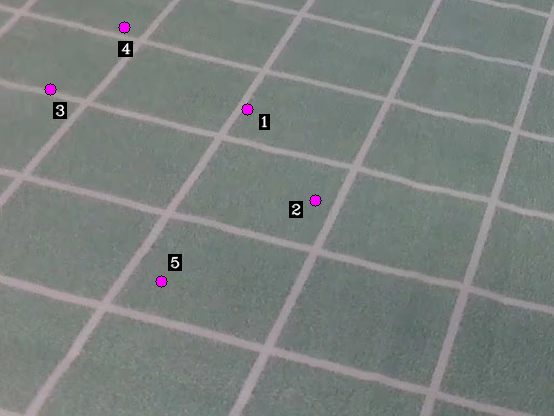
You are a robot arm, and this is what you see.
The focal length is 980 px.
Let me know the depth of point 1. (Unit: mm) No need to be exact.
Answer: 355
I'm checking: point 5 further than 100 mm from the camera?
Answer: yes
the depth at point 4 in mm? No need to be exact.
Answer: 390
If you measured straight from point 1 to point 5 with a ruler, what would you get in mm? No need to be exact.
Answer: 84
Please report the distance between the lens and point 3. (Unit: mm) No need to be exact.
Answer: 364
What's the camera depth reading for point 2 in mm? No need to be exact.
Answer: 321
